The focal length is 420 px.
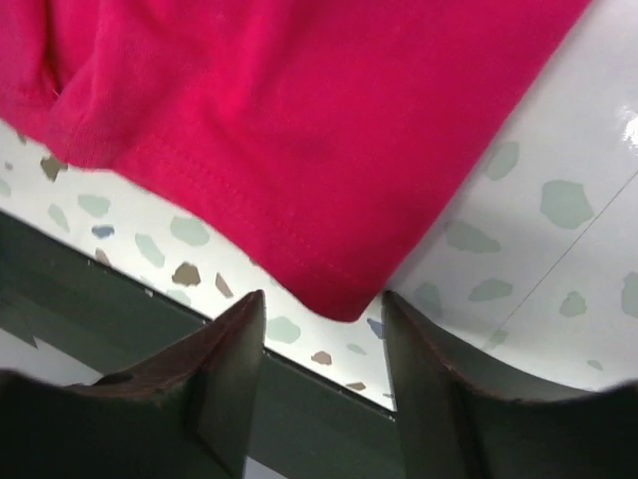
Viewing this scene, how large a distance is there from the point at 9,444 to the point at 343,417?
0.606 feet

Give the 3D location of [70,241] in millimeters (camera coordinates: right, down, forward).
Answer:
(-126, 1, 212)

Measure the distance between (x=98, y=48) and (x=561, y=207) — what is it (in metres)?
0.136

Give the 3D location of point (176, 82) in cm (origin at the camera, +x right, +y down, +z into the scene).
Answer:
(-4.3, -4.7, 12.7)

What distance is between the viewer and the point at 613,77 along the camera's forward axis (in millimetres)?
88

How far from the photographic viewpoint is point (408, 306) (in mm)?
125

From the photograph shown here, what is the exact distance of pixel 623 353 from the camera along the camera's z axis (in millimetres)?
124

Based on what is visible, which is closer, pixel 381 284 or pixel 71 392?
pixel 71 392

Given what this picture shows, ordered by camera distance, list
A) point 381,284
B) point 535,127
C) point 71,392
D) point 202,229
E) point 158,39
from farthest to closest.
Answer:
point 202,229, point 381,284, point 158,39, point 535,127, point 71,392

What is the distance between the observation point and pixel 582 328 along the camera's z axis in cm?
12.5

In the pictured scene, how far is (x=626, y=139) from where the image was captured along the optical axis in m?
0.093

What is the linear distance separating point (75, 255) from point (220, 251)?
9.6 centimetres

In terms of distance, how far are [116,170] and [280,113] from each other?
2.89 inches

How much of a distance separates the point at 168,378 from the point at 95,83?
9.9 cm

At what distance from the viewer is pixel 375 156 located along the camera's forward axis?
116 millimetres

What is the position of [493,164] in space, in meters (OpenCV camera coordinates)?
(0.045, -0.020, 0.108)

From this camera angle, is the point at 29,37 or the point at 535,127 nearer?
the point at 535,127

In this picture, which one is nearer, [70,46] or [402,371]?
[402,371]

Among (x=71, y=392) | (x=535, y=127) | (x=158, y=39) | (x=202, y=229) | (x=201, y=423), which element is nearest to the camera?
(x=71, y=392)

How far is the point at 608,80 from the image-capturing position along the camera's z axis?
0.088 metres

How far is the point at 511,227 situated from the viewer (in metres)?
0.116

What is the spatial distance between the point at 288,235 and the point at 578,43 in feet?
0.306

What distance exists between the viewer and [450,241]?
12.6 centimetres
